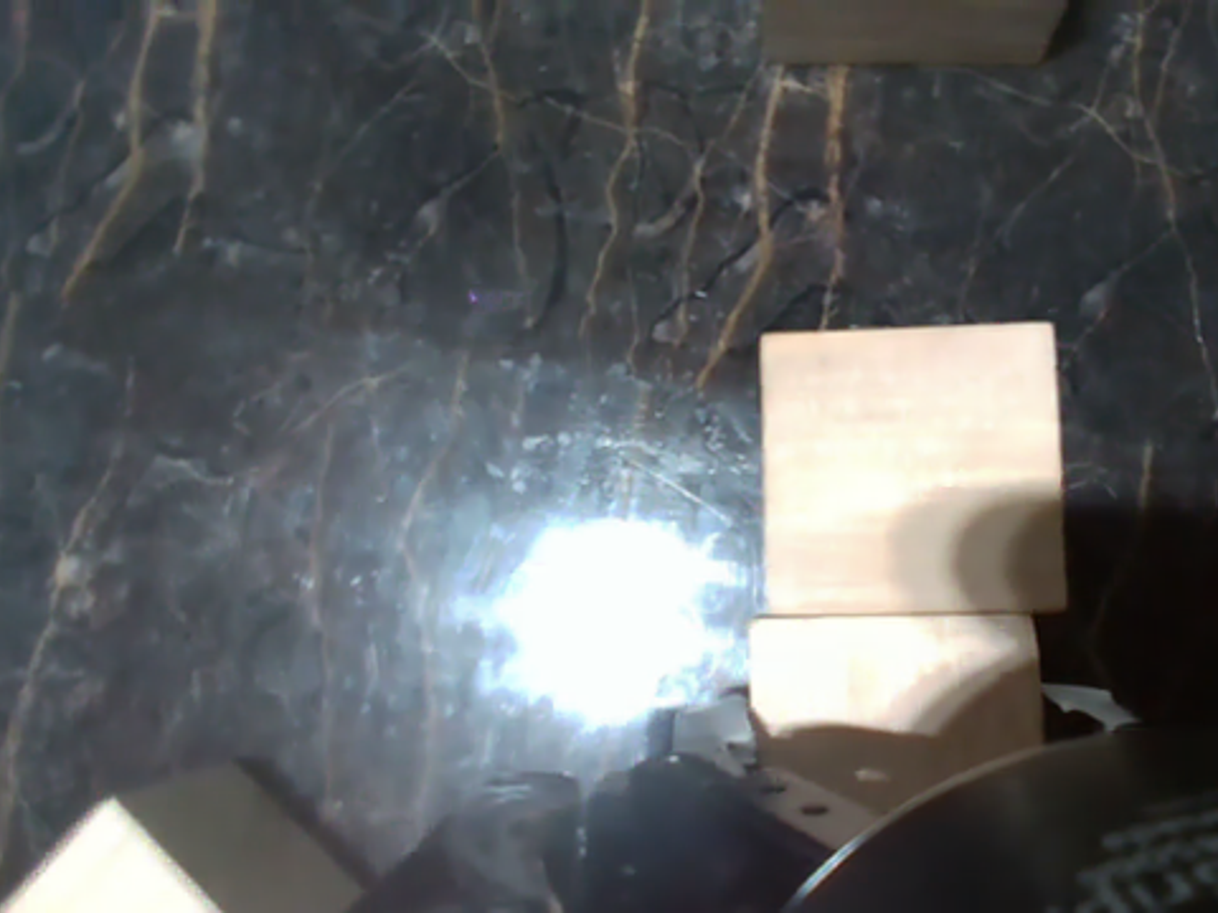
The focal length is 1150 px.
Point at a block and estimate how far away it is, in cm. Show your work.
Pixel: (914, 460)
Edges: (765, 474), (1062, 467)
Span in pixels = sqrt((1062 - 765)^2 + (474 - 467)^2) = 297 px
Physical span ≈ 5.0 cm
Distance from the camera = focal length * physical span / span in pixels = 1150 * 5.0 / 297 = 19.4 cm
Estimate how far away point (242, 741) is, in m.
0.25
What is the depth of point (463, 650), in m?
0.25
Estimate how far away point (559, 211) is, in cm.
25.7
